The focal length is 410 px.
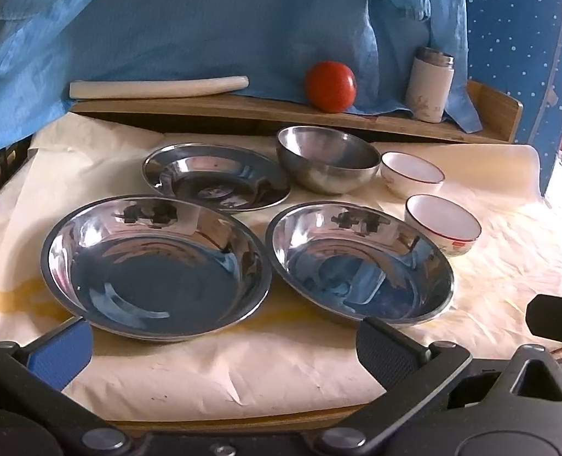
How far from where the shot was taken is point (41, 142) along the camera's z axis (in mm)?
416

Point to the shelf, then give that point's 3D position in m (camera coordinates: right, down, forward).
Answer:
[275, 111], at (-0.005, -0.146, 0.505)

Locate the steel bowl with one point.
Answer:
(328, 159)

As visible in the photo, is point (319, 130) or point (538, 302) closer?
point (538, 302)

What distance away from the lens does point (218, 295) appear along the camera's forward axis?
284 millimetres

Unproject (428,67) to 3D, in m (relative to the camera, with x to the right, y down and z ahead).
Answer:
(0.226, -0.235, 0.552)

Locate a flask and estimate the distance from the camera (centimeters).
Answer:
[431, 84], 56.3 centimeters

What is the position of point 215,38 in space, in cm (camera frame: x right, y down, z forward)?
(-8.0, -25.0, 49.6)

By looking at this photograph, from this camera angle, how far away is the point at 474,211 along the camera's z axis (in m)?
0.512

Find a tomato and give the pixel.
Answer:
(330,86)

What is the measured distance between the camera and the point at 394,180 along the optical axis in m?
0.488

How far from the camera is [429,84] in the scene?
22.20 inches

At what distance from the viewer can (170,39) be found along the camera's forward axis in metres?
0.471

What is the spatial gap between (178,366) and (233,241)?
0.120 metres

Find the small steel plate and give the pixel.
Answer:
(217, 177)

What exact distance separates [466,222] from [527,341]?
16.2 centimetres

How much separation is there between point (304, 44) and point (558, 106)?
541mm

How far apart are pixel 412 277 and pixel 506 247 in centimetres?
18.6

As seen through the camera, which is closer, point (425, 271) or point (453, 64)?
point (425, 271)

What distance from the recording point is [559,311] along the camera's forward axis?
0.153 meters

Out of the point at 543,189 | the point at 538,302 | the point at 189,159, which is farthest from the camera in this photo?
the point at 543,189

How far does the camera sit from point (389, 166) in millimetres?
530
